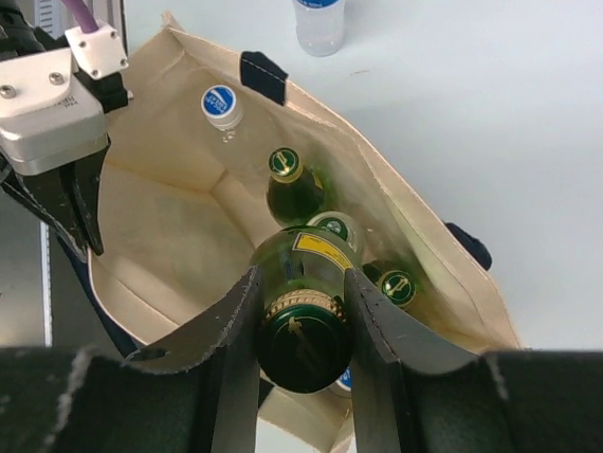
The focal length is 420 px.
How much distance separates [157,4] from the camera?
59.7 cm

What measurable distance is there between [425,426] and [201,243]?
394 mm

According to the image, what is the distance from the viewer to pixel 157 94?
334mm

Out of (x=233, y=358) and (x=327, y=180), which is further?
(x=327, y=180)

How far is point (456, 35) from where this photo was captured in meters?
0.544

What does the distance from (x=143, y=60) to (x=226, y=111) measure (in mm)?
70

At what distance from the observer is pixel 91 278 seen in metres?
0.304

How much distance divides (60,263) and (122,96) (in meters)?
0.417

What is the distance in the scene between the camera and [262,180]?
0.447 m

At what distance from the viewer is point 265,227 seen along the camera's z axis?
517 mm

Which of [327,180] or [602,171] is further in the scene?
[602,171]

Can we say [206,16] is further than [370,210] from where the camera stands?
Yes

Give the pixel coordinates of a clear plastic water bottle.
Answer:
(220, 104)

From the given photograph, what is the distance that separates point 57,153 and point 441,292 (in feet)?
0.831

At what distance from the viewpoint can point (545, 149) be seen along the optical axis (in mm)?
506

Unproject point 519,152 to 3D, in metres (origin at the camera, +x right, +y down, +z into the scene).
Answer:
(0.273, -0.092, 0.508)

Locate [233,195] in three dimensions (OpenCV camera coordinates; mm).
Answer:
(-87, -40, 529)

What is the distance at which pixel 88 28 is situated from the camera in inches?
7.08
